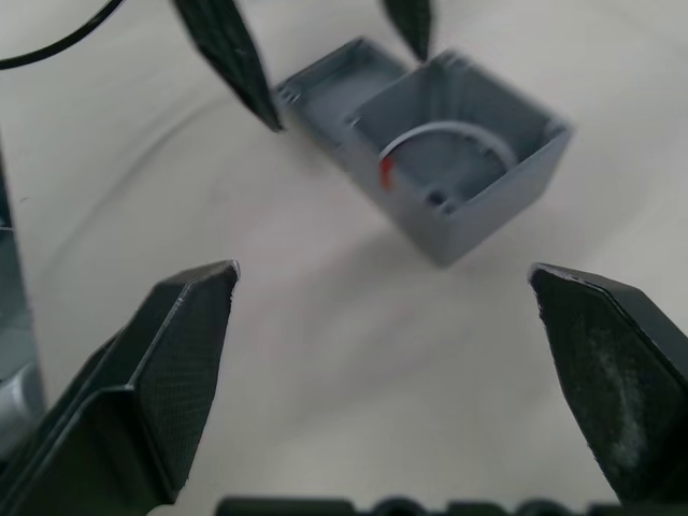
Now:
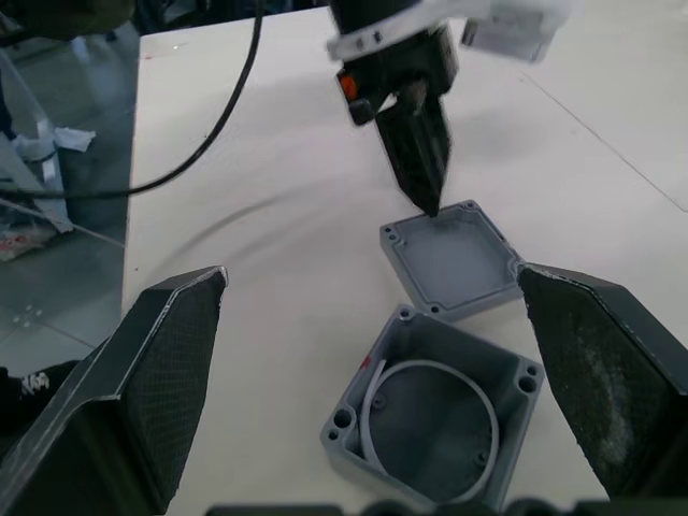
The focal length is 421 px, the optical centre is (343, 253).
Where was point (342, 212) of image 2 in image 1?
[218, 100]
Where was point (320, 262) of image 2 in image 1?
[205, 154]
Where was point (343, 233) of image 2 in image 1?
[223, 120]
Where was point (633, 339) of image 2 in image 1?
on the gripper
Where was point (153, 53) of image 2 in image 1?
out of view
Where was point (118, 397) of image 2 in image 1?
on the gripper
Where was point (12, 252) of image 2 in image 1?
out of view
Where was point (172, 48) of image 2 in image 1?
out of view
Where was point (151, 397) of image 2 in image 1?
on the gripper
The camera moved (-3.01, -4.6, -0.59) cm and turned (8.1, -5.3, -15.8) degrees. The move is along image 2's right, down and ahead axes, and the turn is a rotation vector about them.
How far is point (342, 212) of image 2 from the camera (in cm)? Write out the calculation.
Match in image 1: (218, 100)
Lens distortion: small
With the camera's turn undone = (218, 100) rotated by (-8.1, 5.3, 15.8) degrees = (299, 145)
Shift in y = 145 - 212 = -67 px
Pixels from centre = 145 - 253 = -108 px
Depth = (focal length * move down - pixels from centre * move ahead) / shift = (421 * (-4.6) - (-108) * (-0.59)) / (-67) = (-1936.6 - 63.72) / (-67) = -2000.32 / (-67) = 29.9 cm
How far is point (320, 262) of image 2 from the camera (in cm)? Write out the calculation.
Match in image 1: (205, 154)
Lens distortion: small
With the camera's turn undone = (205, 154) rotated by (-8.1, 5.3, 15.8) degrees = (272, 189)
Shift in y = 189 - 262 = -73 px
Pixels from centre = 189 - 253 = -64 px
Depth = (focal length * move down - pixels from centre * move ahead) / shift = (421 * (-4.6) - (-64) * (-0.59)) / (-73) = (-1936.6 - 37.76) / (-73) = -1974.36 / (-73) = 27.0 cm
